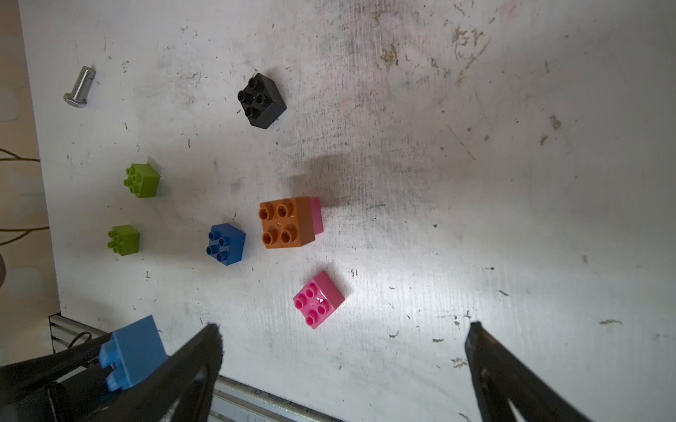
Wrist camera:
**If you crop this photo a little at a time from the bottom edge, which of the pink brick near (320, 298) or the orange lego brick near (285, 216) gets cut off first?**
The pink brick

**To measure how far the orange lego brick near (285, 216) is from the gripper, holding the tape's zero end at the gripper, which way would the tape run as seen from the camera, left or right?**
Left

